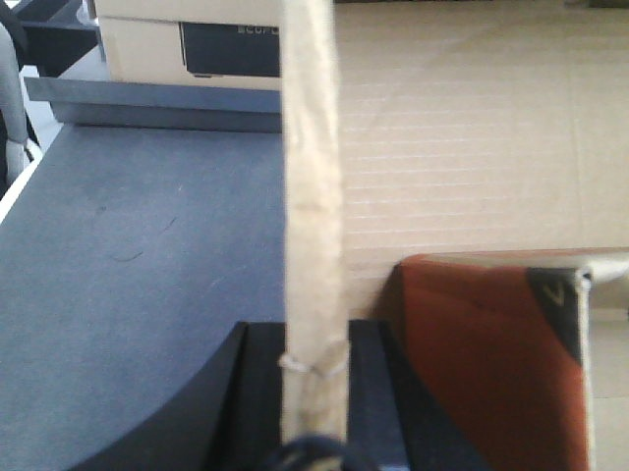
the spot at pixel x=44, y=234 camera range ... 64.8 cm
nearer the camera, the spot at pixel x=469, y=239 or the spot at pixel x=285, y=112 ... the spot at pixel x=285, y=112
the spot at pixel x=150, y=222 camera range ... 67.3 cm
